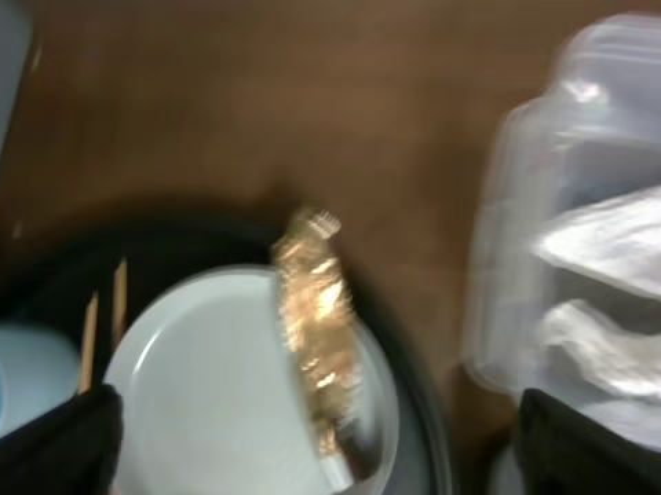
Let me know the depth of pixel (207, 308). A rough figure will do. about 30 cm
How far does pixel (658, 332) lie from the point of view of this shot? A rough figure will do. about 28 cm
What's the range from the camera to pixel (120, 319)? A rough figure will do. about 31 cm
